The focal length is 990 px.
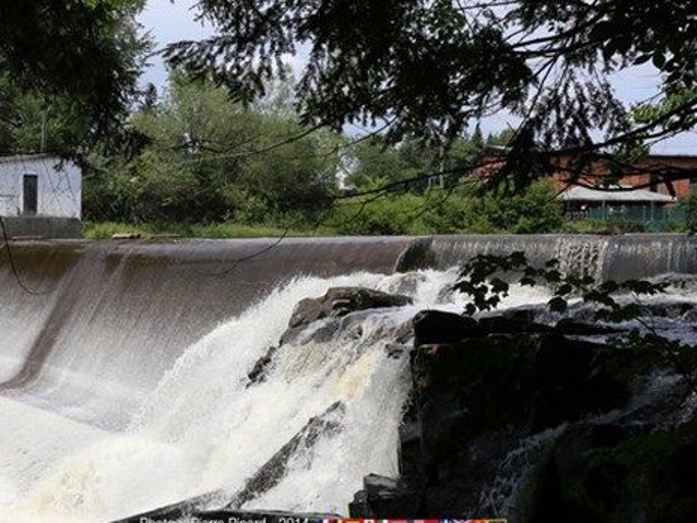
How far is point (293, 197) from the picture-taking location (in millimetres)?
3816

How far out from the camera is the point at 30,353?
1369 cm

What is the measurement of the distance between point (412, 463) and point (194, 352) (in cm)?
545

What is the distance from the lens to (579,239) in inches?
391

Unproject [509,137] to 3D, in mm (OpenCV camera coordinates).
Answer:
(666, -511, 4096)

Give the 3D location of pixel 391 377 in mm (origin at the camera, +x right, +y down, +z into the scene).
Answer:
(287, 780, 6634)

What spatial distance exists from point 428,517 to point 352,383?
7.96 feet

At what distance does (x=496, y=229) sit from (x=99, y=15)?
18.0 meters

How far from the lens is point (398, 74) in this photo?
164 inches

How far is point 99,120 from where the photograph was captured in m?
4.59

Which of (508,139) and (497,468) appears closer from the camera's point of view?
(508,139)

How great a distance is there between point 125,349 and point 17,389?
5.18 ft

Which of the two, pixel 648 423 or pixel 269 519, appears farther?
pixel 269 519

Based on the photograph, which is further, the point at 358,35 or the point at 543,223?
the point at 543,223

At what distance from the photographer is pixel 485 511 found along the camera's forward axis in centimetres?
479

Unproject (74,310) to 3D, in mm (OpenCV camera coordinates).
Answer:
(-3886, 692, 13925)

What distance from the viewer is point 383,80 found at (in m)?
4.32

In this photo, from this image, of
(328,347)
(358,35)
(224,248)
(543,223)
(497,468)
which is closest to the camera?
(358,35)

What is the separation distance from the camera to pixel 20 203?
23.3 m

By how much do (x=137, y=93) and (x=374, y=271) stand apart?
658cm

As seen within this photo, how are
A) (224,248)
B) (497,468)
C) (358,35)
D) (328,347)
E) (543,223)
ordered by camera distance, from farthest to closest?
(543,223), (224,248), (328,347), (497,468), (358,35)

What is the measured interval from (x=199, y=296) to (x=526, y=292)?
4.18 meters

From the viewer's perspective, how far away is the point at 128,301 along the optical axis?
13.0 metres
